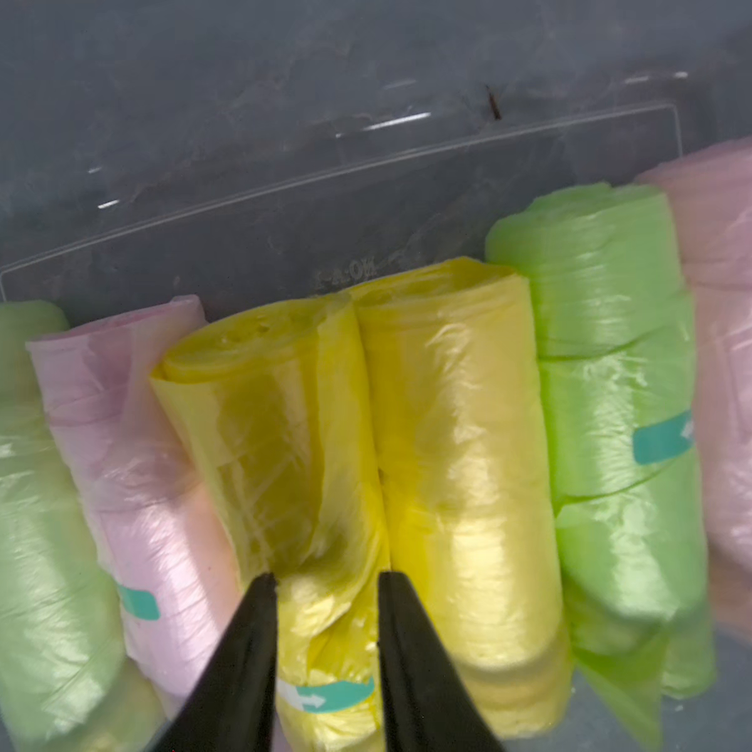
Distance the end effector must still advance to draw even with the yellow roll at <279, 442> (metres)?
0.017 meters
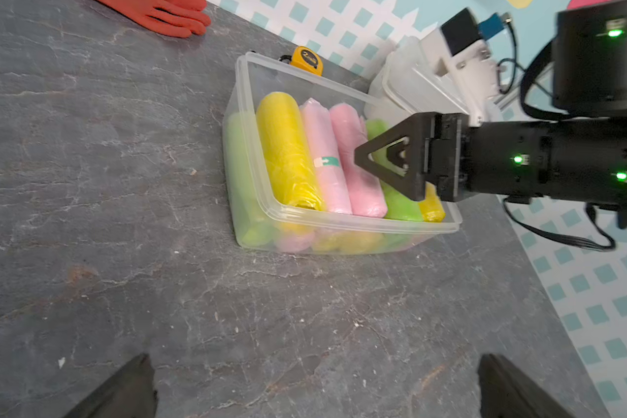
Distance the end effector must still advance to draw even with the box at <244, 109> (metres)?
0.254 meters
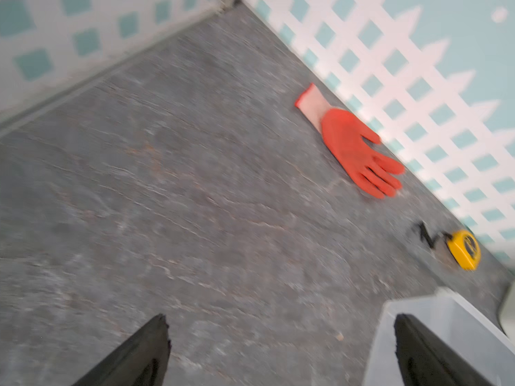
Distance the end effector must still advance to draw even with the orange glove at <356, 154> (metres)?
0.311 meters
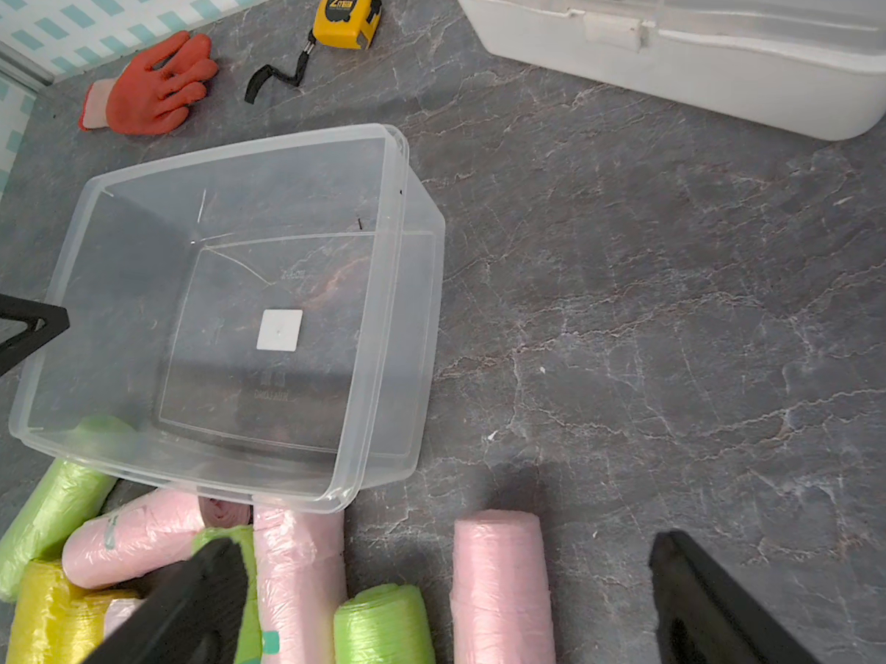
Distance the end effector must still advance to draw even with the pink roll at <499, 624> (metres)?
0.082 meters
